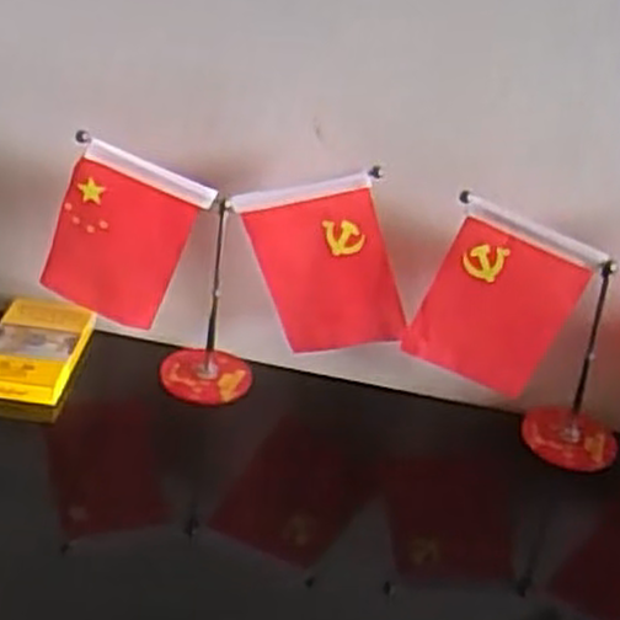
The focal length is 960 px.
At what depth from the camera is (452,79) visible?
1.913ft

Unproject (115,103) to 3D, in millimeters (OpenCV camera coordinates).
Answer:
(-127, -134, 611)

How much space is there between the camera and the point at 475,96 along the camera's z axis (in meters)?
0.586

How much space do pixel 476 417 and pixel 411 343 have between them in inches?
3.23

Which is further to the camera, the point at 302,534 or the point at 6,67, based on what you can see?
the point at 302,534

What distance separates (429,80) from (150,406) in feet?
0.927

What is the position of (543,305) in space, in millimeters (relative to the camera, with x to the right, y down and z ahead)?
(138, -3, 577)

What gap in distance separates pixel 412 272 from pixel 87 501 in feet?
0.892

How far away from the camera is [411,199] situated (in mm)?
609

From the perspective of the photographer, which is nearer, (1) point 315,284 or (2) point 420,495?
(1) point 315,284

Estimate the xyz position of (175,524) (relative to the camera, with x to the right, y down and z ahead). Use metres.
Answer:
(-0.093, 0.146, 0.685)

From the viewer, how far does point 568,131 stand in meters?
0.588

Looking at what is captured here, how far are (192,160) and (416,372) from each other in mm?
202

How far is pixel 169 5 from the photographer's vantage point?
1.913ft

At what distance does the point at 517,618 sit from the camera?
2.526 feet

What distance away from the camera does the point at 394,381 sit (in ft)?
2.126

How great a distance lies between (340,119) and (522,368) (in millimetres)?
189

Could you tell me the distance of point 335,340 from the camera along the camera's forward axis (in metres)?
0.610

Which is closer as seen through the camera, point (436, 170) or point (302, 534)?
point (436, 170)

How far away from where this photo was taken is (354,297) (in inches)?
23.42

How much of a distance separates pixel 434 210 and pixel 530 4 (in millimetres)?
139
